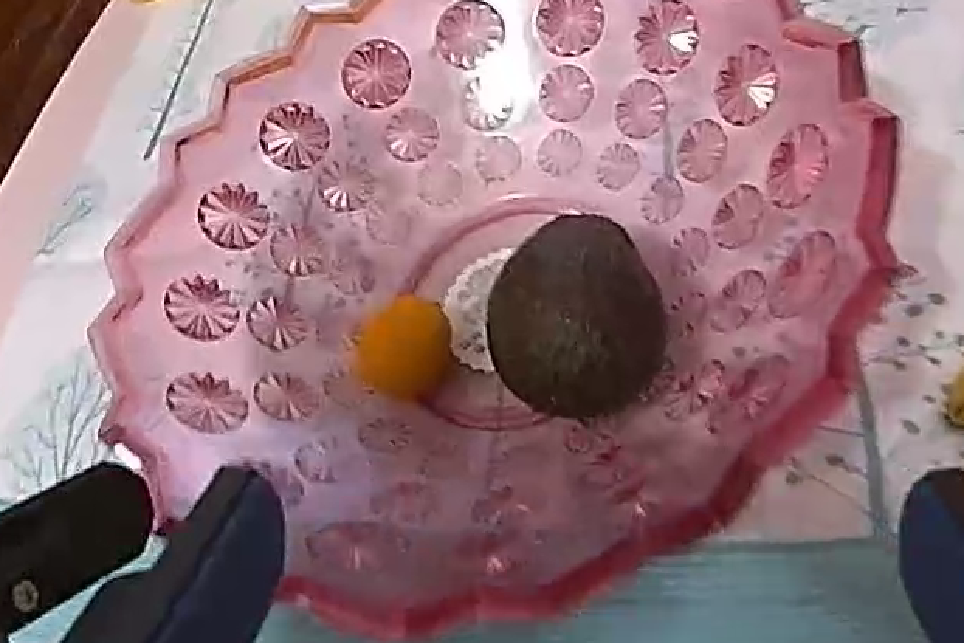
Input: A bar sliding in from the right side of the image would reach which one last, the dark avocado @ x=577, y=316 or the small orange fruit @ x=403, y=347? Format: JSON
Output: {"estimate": "the small orange fruit"}
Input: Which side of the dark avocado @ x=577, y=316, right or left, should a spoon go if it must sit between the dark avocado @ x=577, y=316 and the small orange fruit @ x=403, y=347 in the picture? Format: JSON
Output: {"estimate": "left"}
